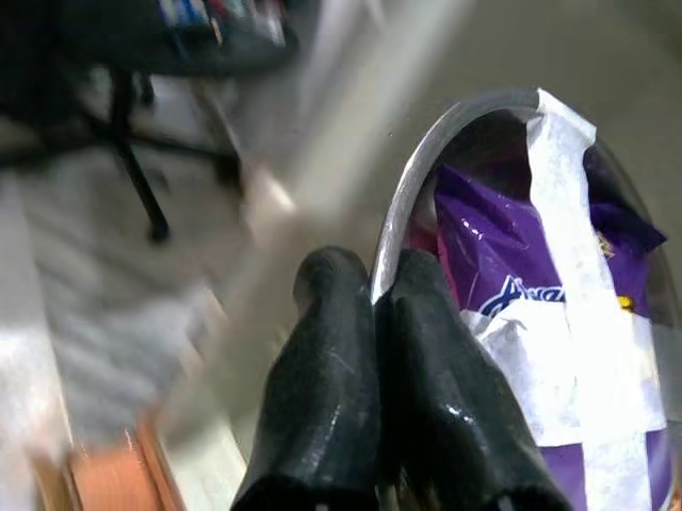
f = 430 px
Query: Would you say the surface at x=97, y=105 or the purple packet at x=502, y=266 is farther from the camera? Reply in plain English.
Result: That would be the surface at x=97, y=105.
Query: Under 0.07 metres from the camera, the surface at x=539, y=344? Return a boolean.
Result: False
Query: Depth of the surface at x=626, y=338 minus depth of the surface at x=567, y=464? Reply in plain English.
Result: Around 0.024 metres deeper.
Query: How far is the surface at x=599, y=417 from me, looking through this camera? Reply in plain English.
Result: Its depth is about 0.113 metres.
